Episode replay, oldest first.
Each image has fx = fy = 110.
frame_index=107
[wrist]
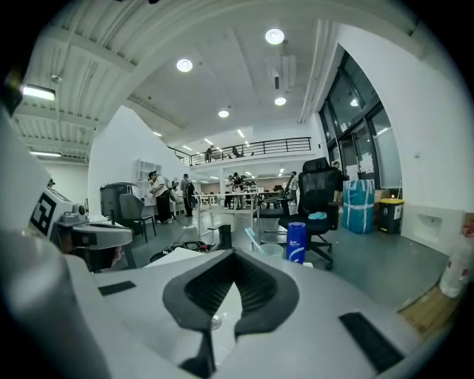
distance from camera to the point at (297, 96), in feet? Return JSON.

{"result_ft": 12.3}

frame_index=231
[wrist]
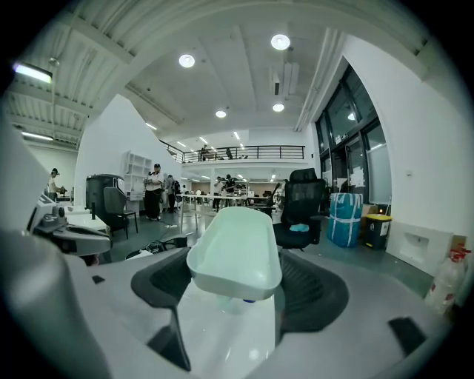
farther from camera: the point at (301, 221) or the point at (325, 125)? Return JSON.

{"result": "point at (325, 125)"}

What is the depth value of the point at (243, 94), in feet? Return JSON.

{"result_ft": 13.5}

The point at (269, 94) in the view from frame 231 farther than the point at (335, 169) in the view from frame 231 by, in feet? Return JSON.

{"result_ft": 2.3}

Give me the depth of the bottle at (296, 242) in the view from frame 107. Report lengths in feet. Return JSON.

{"result_ft": 0.9}

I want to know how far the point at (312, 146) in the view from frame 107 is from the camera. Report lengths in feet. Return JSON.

{"result_ft": 15.8}

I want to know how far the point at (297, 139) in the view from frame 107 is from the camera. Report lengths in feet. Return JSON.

{"result_ft": 16.9}

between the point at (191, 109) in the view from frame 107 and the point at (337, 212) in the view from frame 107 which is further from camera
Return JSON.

{"result": "point at (191, 109) in the view from frame 107"}

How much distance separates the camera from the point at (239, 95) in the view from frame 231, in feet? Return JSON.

{"result_ft": 13.7}

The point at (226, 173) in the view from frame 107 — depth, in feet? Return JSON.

{"result_ft": 21.7}

